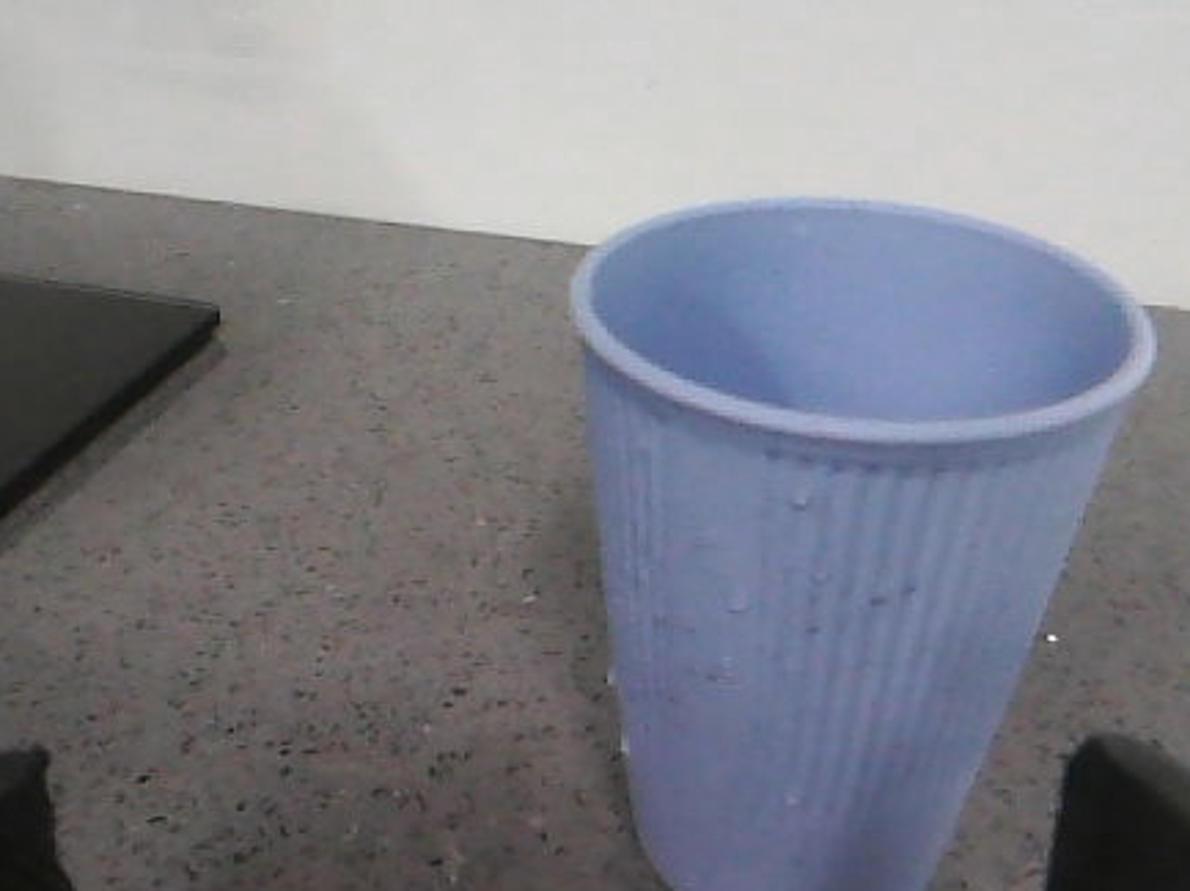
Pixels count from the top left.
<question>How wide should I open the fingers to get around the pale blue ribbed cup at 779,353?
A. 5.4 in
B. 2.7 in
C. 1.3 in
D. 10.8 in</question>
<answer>B</answer>
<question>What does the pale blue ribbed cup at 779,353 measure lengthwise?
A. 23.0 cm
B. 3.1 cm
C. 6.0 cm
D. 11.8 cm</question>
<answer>D</answer>
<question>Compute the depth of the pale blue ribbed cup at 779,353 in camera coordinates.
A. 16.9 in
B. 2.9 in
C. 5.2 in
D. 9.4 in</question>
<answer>D</answer>
